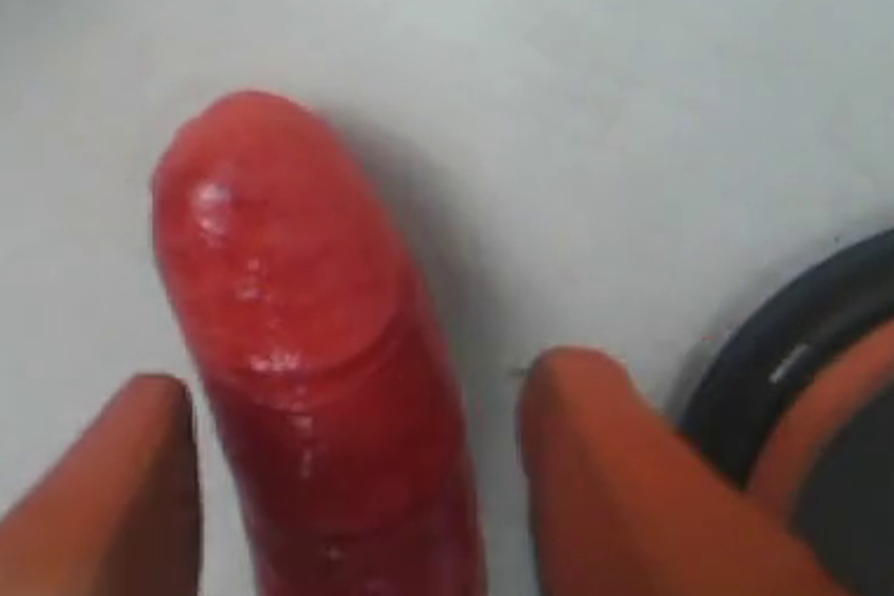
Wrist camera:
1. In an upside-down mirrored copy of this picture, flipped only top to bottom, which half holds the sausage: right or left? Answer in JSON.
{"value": "left"}
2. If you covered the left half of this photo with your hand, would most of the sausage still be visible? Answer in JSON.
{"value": "no"}
